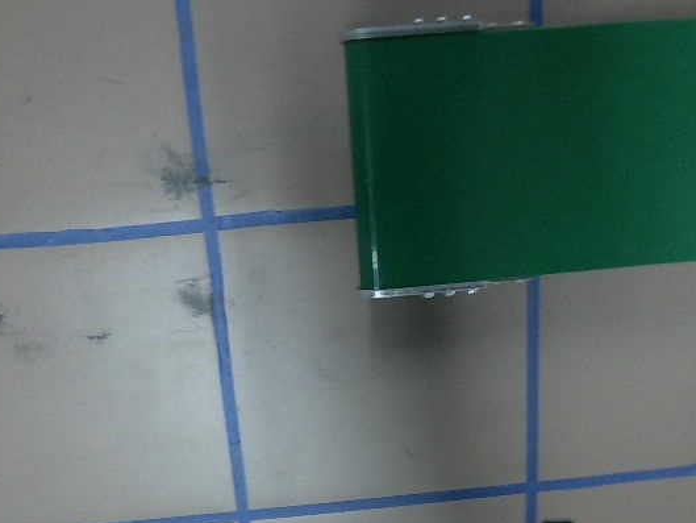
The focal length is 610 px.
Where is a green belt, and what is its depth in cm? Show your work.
Position in the image: (521, 152)
Opposite edges: (531, 29), (546, 273)
Span in pixels = √((546 - 531)² + (273 - 29)²) = 244 px
True span ≈ 14.9 cm
Distance = focal length · true span / span in pixels = 610 · 14.9 / 244 = 37.2 cm
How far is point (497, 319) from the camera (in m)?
0.477
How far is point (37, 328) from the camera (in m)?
0.458
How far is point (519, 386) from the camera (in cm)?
49.1
